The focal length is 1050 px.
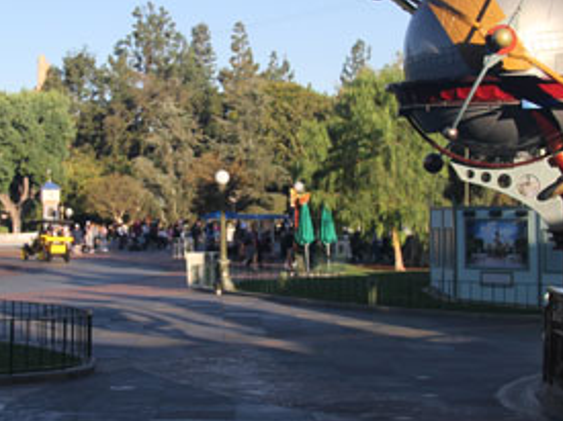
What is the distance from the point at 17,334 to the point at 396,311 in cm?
1000

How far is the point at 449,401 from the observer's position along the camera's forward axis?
13810 mm

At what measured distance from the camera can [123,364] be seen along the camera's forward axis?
16917 millimetres

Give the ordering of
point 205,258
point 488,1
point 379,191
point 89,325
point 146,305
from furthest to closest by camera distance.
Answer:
point 379,191
point 205,258
point 146,305
point 488,1
point 89,325

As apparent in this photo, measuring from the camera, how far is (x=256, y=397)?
14.0 m

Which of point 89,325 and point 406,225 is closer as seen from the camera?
point 89,325

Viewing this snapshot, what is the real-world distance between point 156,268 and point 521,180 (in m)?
27.5

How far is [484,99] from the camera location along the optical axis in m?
20.7

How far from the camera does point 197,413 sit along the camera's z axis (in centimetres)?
1263

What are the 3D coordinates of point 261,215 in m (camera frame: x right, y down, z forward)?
(-1.10, 0.27, 55.83)

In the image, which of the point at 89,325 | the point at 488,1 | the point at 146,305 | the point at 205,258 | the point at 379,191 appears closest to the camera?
the point at 89,325

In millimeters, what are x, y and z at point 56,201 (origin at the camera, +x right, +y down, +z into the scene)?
(-15350, -619, 70947)

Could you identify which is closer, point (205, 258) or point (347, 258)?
point (205, 258)

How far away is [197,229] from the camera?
236ft

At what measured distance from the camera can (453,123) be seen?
21210mm

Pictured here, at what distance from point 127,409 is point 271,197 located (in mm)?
57684

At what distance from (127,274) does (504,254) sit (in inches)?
733

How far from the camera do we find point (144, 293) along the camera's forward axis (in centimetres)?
3230

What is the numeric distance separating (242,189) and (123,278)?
2679cm

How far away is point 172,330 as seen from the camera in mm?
22167

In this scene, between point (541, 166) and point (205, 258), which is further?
point (205, 258)

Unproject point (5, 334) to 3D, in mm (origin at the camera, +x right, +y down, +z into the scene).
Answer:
(-5411, 2429, 20372)

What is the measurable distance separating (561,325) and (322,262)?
115 ft
